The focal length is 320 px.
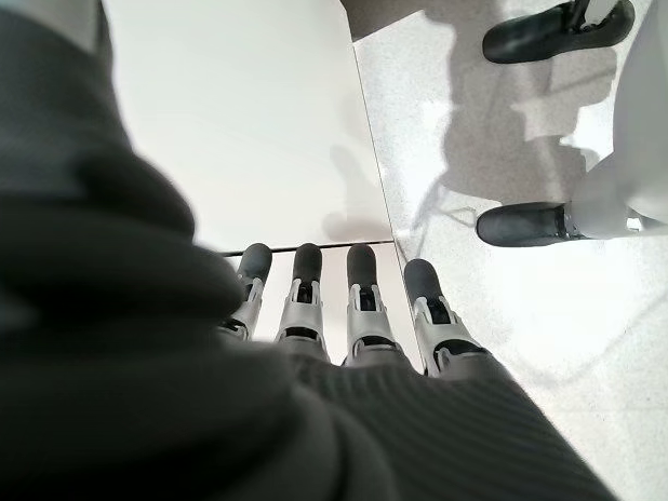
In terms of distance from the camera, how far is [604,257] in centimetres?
48.0

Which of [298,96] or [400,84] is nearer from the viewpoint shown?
[298,96]

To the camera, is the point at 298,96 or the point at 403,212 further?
the point at 403,212

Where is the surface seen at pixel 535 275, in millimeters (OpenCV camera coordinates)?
(301, 38, 512)

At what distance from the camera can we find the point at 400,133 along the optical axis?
1.973 feet

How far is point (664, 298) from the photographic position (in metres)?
0.45

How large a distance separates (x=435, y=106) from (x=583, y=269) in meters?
0.34

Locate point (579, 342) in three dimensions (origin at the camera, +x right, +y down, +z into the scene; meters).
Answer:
(0.348, 0.132, 0.487)

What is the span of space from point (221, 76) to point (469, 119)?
0.44 m

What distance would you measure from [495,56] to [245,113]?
17.89 inches

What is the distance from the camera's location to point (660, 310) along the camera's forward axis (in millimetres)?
452

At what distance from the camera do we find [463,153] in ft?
1.84

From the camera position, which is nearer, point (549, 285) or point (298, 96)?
point (298, 96)

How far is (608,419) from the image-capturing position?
0.47 metres

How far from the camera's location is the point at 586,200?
34.7 centimetres

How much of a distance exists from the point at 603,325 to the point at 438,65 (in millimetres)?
482

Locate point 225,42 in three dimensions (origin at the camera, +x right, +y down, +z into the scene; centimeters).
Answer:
(-9.6, -18.5, 27.6)

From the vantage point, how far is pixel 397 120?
604 millimetres

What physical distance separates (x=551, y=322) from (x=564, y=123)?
294mm

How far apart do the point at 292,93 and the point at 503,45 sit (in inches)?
14.64

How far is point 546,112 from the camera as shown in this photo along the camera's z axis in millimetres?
515
